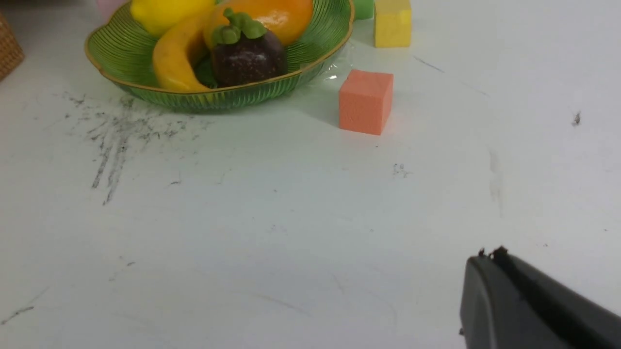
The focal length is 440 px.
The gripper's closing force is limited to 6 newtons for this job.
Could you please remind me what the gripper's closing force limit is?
6 newtons.
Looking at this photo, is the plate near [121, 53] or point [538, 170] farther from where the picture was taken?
The plate near [121, 53].
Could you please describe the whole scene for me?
A green bowl holding several fruits, or fruit-like items, sits on a white surface. Reddish-orange and yellow blocks are near it, and part of a dark gripper shows at the lower right.
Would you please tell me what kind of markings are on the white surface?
It has dark scuffs and scratches scattered across it.
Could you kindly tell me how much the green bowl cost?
I'm sorry, but I can't tell its price from the photo.
